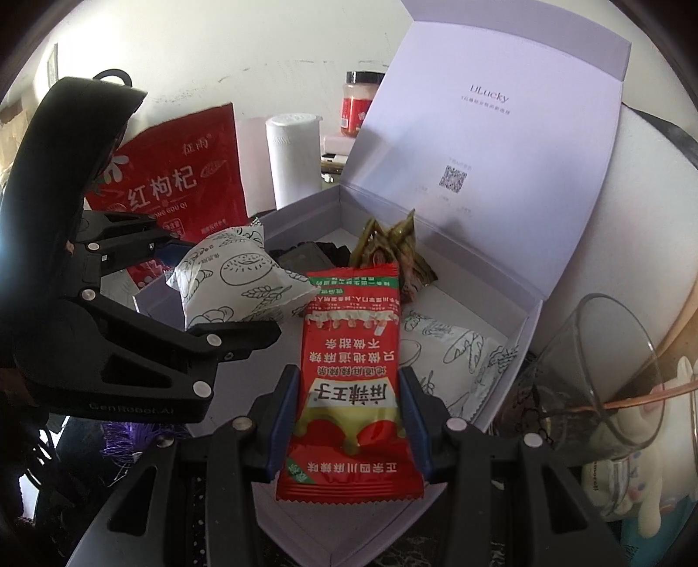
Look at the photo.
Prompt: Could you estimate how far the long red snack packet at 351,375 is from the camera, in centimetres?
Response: Looks like 11.9 centimetres.

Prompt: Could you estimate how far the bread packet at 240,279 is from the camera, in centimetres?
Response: Looks like 12.8 centimetres.

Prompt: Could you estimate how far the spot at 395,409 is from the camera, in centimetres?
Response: Looks like 10.8 centimetres.

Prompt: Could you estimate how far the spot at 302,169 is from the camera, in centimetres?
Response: Looks like 23.6 centimetres.

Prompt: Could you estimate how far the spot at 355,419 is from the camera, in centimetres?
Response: Looks like 10.7 centimetres.

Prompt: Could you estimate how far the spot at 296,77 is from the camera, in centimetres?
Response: Looks like 34.4 centimetres.

